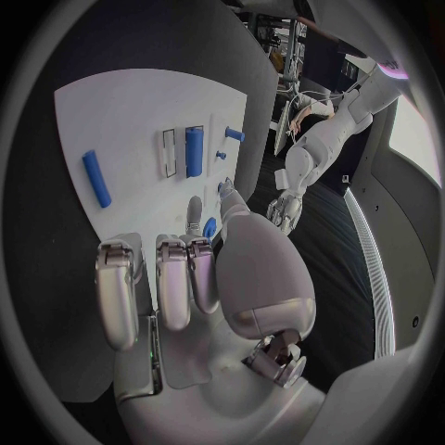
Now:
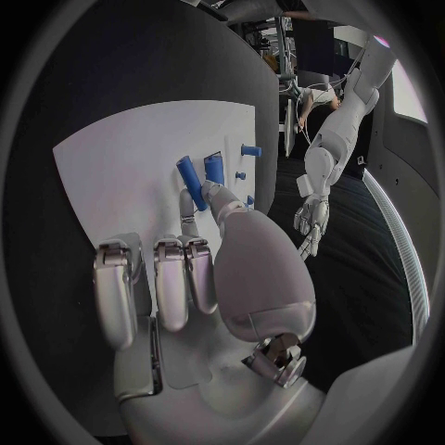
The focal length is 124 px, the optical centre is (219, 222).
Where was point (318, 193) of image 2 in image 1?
[293, 189]
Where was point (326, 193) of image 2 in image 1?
[301, 192]
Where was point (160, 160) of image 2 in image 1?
[145, 121]
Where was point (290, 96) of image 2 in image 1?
[289, 98]
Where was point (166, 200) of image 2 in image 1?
[145, 159]
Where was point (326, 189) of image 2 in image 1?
[302, 188]
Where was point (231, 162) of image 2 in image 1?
[213, 140]
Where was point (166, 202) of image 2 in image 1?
[145, 161]
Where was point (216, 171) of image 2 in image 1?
[196, 143]
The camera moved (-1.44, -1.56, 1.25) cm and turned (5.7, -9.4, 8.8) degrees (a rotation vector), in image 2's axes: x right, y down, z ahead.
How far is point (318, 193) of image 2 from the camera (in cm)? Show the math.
Match in image 1: (293, 189)
Lens distortion: too large to triangulate
Estimated depth ≈ 26.9 cm
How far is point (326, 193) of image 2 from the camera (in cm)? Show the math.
Match in image 1: (301, 192)
Lens distortion: too large to triangulate
Estimated depth ≈ 26.6 cm
